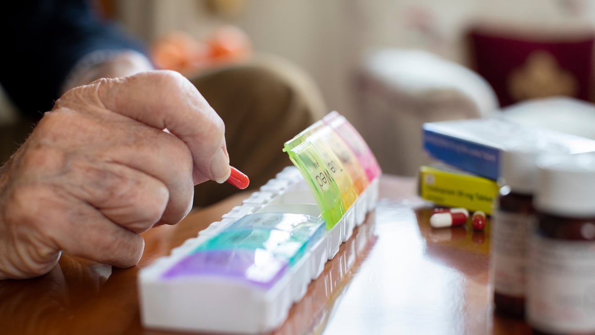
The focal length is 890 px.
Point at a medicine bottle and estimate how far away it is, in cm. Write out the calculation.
Pixel: (512, 228)
Edges: (505, 314), (518, 146)
Size in pixels = sqrt((518 - 505)**2 + (314 - 146)**2) = 169 px
Physical size ~ 7.8 cm
Distance = focal length * physical size / size in pixels = 890 * 7.8 / 169 = 41.1 cm
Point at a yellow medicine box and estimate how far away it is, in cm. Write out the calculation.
Pixel: (456, 188)
Edges: (418, 180), (495, 197)
Size in pixels = sqrt((495 - 418)**2 + (197 - 180)**2) = 79 px
Physical size ~ 5.2 cm
Distance = focal length * physical size / size in pixels = 890 * 5.2 / 79 = 58.6 cm
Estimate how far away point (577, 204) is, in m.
0.383
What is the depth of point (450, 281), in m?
0.465
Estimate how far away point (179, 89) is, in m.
0.453
